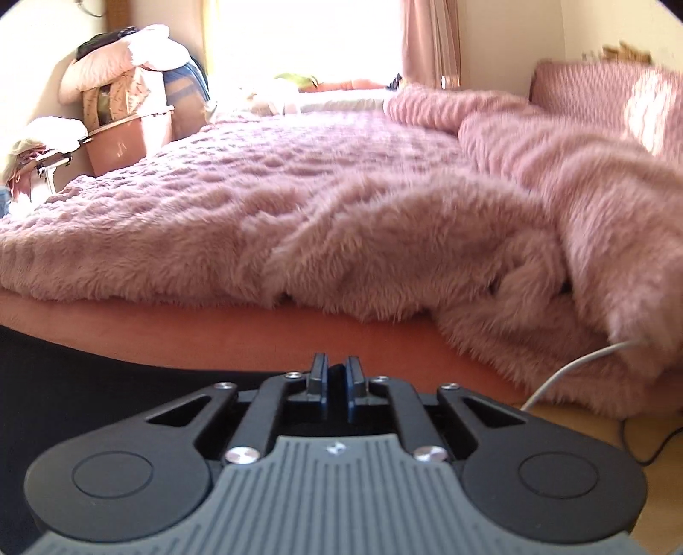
Prompt: Find out if the surface at (508, 175) is farther than 380 mm from the camera
Response: No

Prompt: Which is at less depth: the surface at (332, 336) or the surface at (336, 512)?
Response: The surface at (336, 512)

Prompt: Check whether the distance from the camera to the surface at (389, 291) exceeds 500 mm.
Response: No

Prompt: What's the camera depth reading for the surface at (179, 91)?
Response: ~1600 mm

